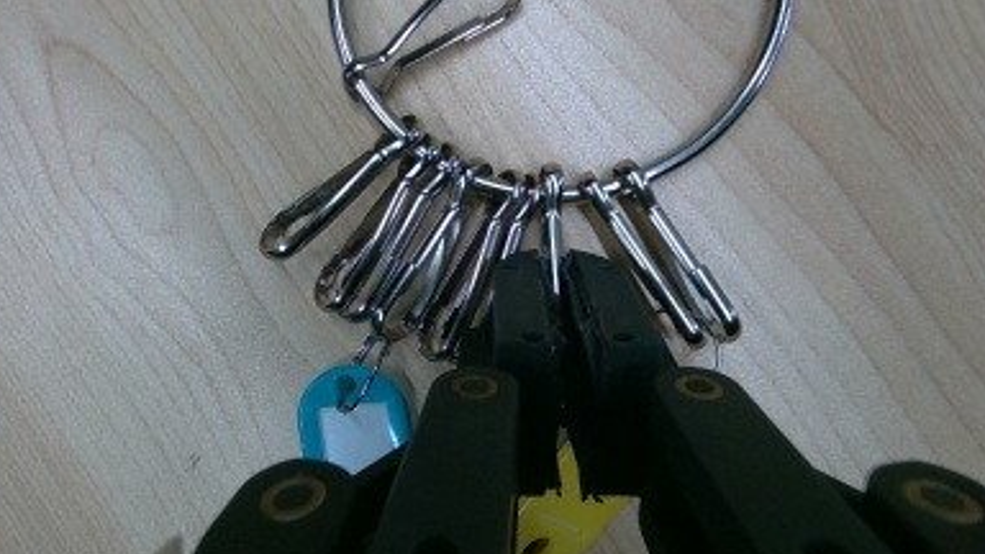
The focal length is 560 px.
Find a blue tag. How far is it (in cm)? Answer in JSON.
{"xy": [347, 437], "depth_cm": 11.0}
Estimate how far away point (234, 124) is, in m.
0.109
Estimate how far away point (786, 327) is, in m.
0.112
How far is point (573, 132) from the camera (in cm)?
11.0
